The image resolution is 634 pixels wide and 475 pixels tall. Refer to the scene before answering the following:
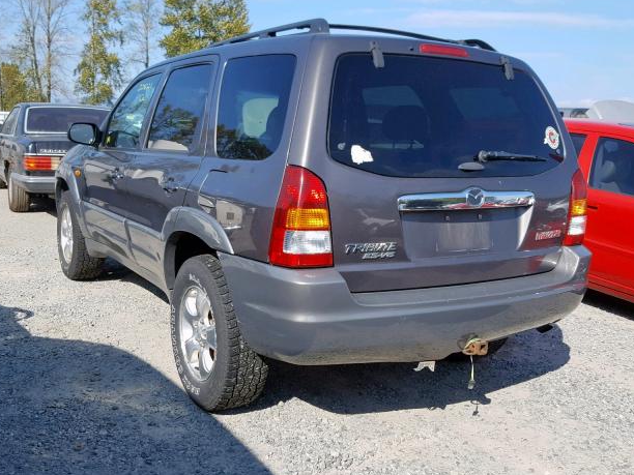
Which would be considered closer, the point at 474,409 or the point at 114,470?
the point at 114,470

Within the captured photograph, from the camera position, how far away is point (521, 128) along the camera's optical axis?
11.7 feet

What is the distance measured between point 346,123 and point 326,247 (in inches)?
22.3

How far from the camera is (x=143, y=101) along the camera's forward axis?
4.85 metres

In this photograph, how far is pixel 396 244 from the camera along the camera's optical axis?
3059 millimetres

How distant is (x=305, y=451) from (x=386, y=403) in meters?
0.75

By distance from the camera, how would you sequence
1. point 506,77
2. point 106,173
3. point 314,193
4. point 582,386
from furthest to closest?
point 106,173
point 582,386
point 506,77
point 314,193

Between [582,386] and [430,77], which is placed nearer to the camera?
[430,77]

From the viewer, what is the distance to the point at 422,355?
3195 mm

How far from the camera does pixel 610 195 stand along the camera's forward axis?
5.87 metres

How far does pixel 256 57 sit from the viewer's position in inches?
138

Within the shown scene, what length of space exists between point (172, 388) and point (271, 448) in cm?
91

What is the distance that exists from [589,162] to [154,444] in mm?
4634

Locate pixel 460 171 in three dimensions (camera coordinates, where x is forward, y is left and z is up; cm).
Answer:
(321, -68, 31)

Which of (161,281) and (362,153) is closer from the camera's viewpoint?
(362,153)

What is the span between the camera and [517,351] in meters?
4.83

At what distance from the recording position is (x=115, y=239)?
4.96 m

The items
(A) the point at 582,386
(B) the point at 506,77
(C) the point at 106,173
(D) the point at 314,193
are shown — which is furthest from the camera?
(C) the point at 106,173

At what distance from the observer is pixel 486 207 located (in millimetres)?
3252

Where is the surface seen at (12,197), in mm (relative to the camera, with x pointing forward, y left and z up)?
(10205, 4569, 607)

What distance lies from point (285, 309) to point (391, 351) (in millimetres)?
536

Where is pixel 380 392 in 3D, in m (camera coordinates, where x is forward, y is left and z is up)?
(4.01, -0.38, -0.92)

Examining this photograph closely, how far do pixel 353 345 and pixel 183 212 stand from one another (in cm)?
126
